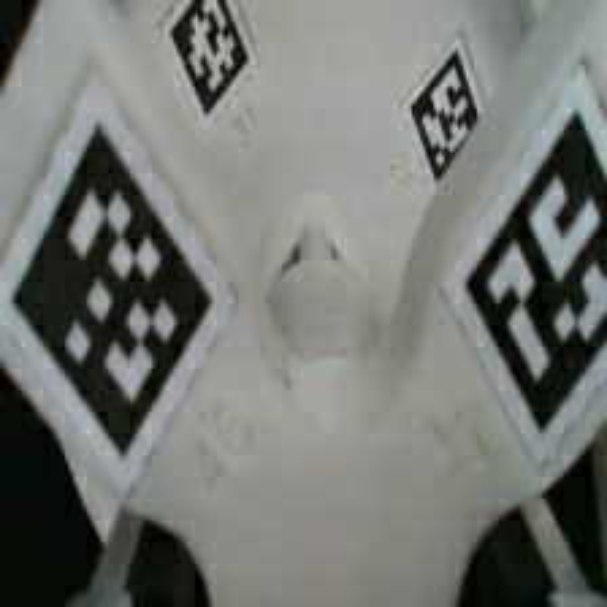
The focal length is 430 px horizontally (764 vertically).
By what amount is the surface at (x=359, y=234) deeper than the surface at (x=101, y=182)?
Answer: That's about 9.8 cm.
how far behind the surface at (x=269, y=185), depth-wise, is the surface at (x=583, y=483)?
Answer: Depth difference is 5.4 cm.
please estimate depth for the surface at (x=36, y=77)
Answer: That's 4.3 cm.
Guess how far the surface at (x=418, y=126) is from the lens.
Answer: 16.4 cm or so.
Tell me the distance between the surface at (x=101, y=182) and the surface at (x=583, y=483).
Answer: That's roughly 21.9 cm.
